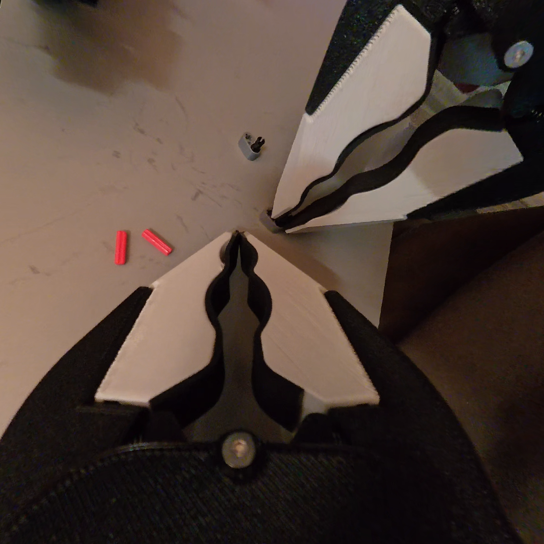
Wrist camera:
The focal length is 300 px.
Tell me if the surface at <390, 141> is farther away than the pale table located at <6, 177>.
yes
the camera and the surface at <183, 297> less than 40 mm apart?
no
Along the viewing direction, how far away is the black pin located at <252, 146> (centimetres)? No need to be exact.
approximately 18 cm
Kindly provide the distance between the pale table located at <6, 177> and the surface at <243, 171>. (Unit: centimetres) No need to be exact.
approximately 12 cm
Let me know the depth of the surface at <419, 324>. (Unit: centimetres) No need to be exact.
approximately 21 cm
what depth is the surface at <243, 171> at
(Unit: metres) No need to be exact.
approximately 0.18 m
